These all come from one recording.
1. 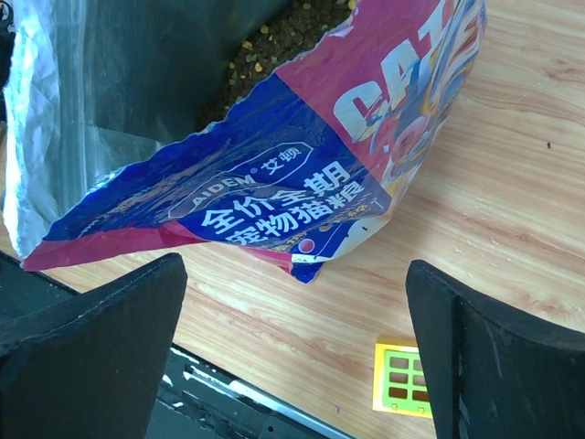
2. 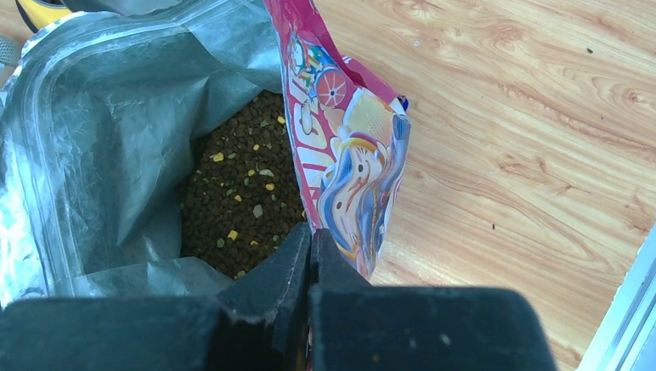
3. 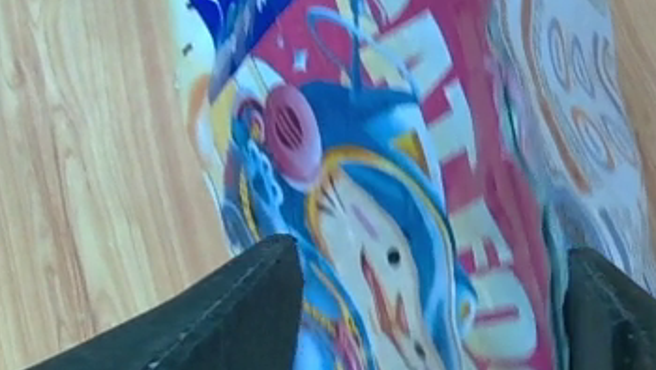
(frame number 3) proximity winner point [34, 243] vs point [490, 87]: Point [490, 87]
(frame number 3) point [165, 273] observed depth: 438 millimetres
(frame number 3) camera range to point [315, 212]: 246 millimetres
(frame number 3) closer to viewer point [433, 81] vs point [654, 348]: Point [654, 348]
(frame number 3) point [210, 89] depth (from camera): 306 millimetres
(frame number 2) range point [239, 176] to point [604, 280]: 427 millimetres
